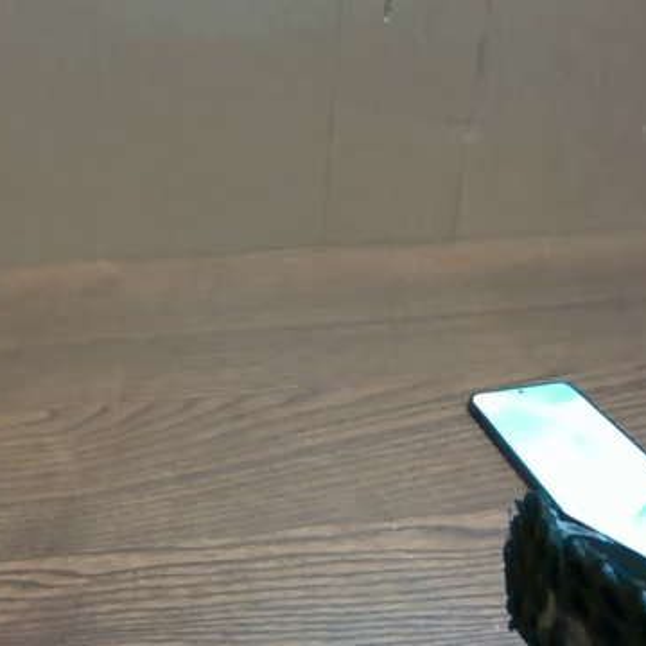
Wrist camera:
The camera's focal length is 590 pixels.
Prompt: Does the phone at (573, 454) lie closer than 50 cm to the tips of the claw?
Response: yes

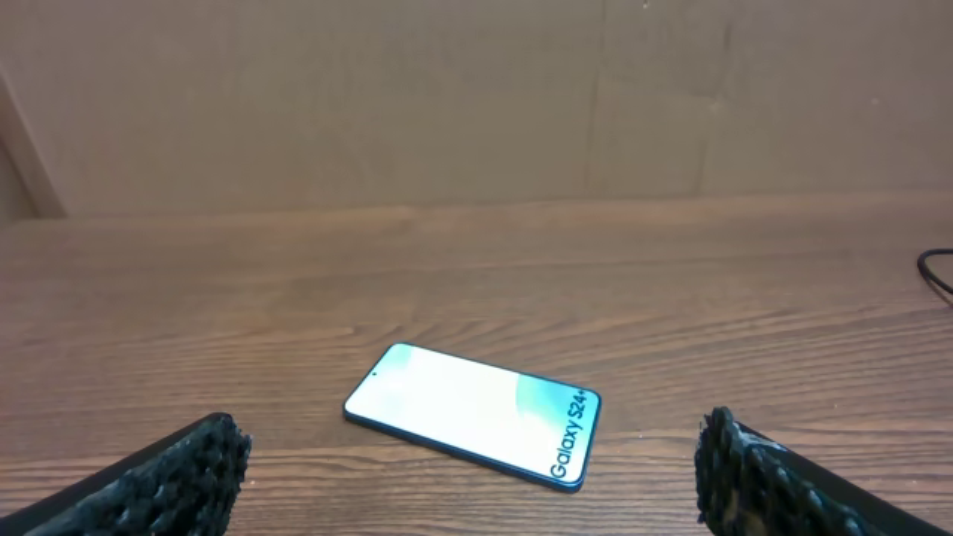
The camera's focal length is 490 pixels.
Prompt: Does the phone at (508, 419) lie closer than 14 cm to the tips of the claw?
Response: no

